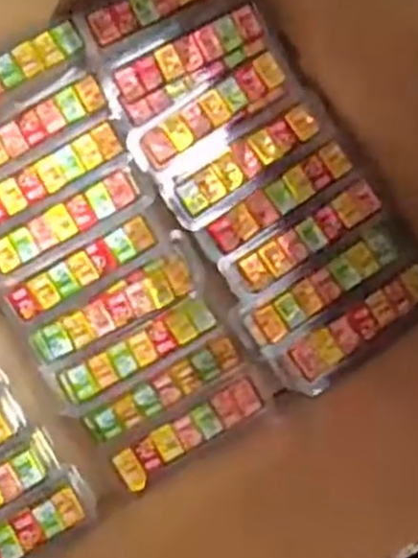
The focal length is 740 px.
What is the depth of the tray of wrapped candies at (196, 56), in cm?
56.9
